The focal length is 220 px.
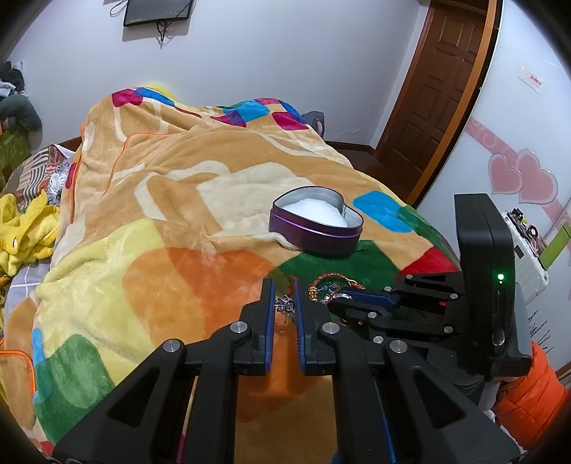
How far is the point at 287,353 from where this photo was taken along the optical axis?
13.2 cm

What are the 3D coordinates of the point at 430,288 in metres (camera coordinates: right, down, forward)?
(0.128, 0.052, 0.159)

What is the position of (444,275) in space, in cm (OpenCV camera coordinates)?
(14.6, 4.1, 16.0)

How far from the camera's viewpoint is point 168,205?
8.94 inches

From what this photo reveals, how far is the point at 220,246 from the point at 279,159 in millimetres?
202

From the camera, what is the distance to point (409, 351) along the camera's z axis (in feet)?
0.196

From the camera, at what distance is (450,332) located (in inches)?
3.92

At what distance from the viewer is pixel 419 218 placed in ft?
1.138

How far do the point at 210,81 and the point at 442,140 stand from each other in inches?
55.02

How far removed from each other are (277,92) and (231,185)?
4.557 ft

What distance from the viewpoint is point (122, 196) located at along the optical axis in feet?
0.759

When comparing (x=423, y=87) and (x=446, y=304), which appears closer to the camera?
(x=446, y=304)

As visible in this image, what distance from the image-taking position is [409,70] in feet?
4.534

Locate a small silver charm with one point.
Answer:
(286,305)

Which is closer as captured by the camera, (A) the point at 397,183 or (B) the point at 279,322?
(B) the point at 279,322

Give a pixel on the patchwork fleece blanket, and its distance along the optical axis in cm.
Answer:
[149, 263], 14.2 cm

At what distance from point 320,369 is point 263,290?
5.2cm

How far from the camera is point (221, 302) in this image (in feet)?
0.455

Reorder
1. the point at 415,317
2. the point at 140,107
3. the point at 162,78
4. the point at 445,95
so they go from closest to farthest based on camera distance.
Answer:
the point at 415,317 → the point at 140,107 → the point at 162,78 → the point at 445,95
